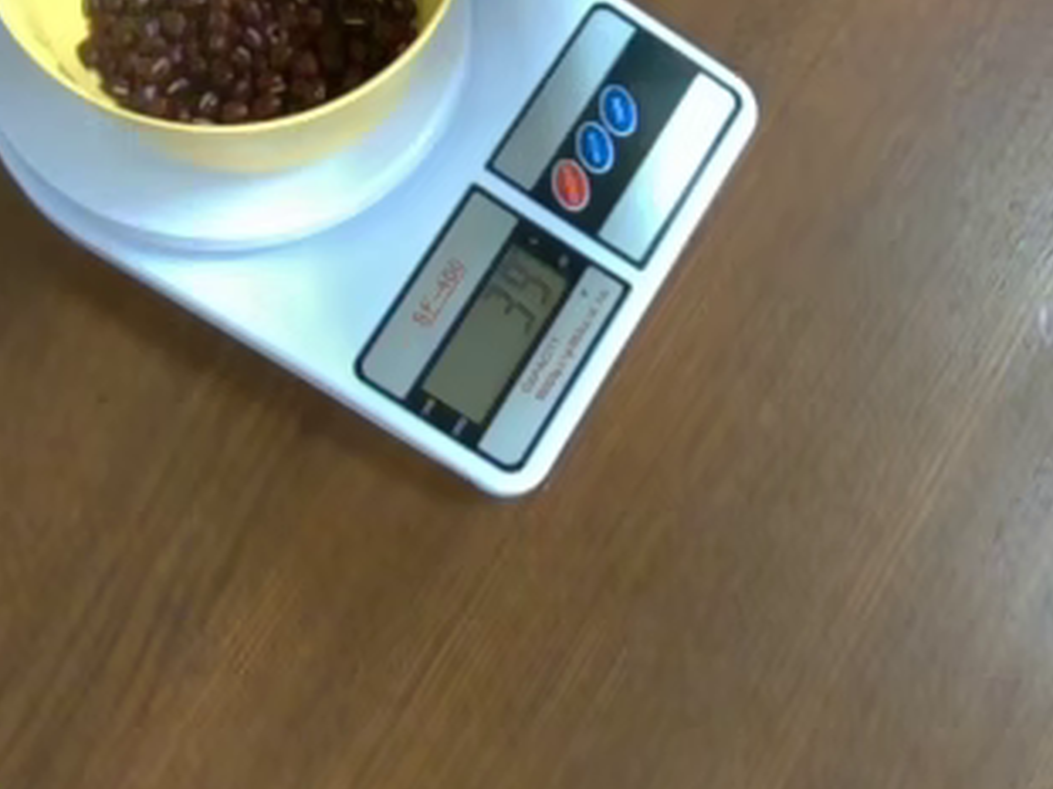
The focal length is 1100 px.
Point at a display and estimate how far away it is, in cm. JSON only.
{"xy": [523, 296], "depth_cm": 32.2}
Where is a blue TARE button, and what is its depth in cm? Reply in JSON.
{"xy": [621, 110], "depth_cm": 33.4}
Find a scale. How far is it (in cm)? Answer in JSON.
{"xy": [438, 265], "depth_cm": 31.8}
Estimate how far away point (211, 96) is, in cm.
29.5
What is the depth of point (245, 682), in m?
0.31
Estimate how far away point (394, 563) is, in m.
0.32
